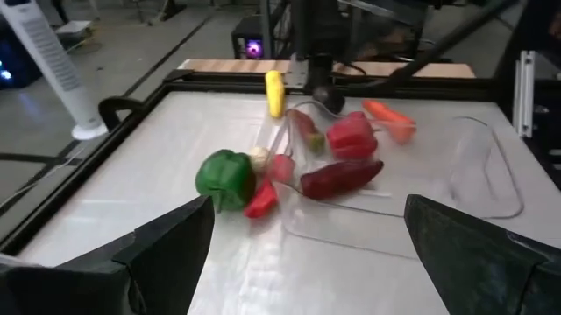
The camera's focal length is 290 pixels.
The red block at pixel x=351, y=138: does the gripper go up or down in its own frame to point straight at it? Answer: down
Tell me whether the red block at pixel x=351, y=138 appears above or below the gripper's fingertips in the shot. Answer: above
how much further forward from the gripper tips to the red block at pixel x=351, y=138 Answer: 33 cm
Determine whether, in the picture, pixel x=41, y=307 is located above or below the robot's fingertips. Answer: below
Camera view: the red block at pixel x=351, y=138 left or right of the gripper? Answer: right
